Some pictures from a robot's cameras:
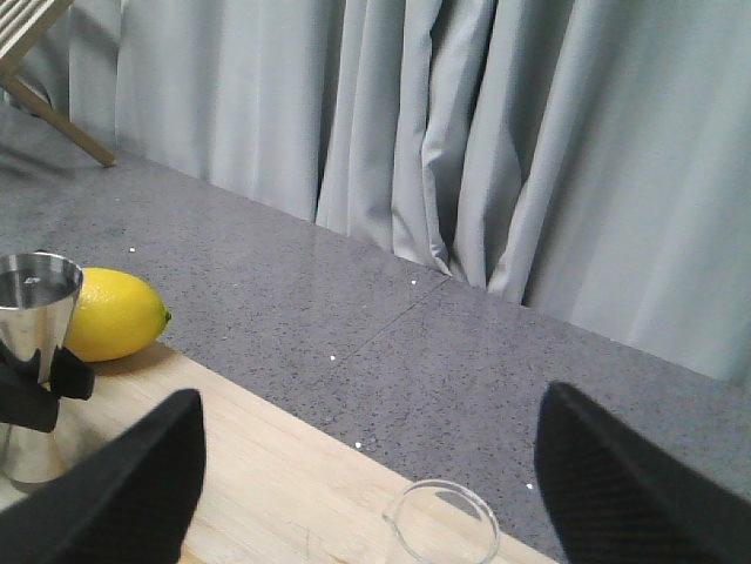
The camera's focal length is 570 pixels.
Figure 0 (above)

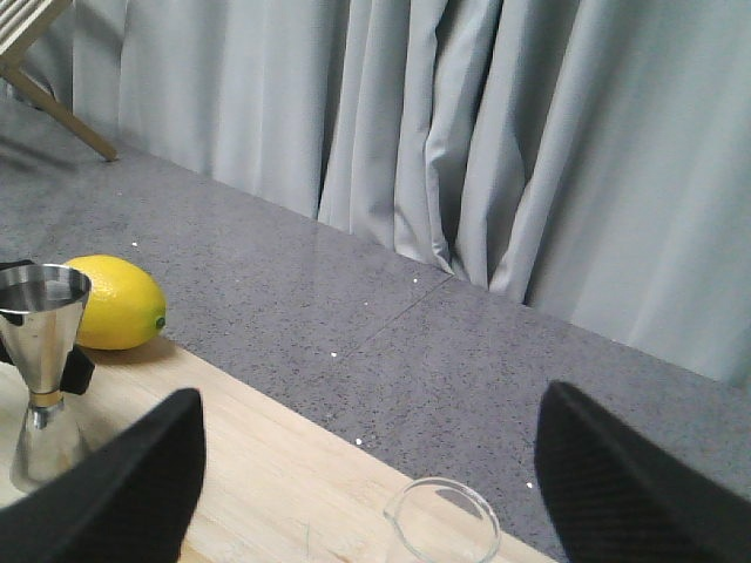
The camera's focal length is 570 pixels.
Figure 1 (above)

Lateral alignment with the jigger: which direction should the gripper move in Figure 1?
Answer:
left
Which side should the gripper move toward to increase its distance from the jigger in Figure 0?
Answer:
right
